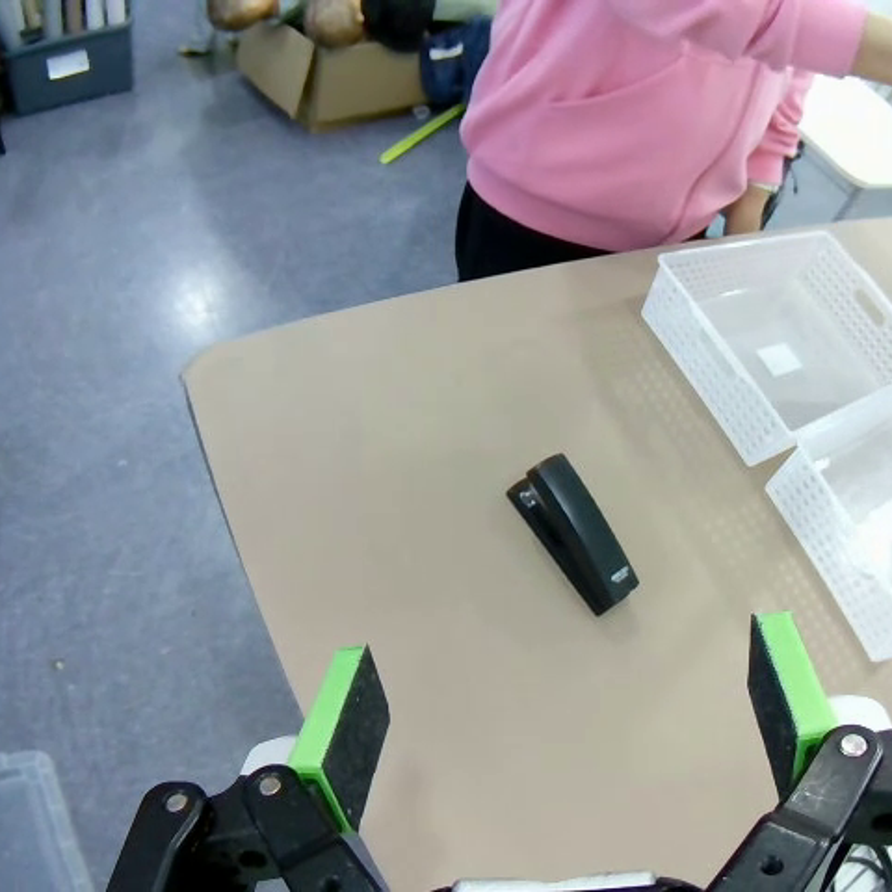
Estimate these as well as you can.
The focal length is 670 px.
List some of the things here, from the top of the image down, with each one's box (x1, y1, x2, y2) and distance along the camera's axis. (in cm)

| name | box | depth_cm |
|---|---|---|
| blue bag | [420, 17, 491, 106] | 205.2 |
| gray storage bin | [6, 19, 134, 113] | 177.4 |
| cardboard box | [236, 22, 427, 130] | 190.7 |
| black stapler | [507, 453, 639, 615] | 46.9 |

